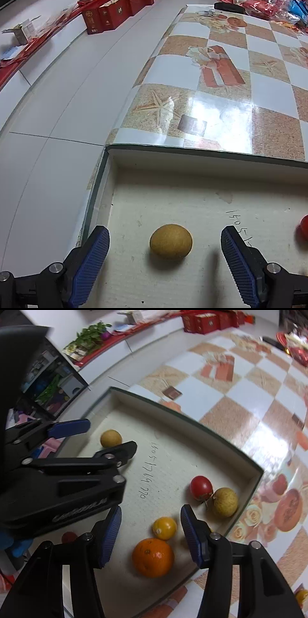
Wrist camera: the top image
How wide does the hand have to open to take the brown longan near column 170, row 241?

2.7 cm

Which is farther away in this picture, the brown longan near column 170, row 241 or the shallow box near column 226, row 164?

the shallow box

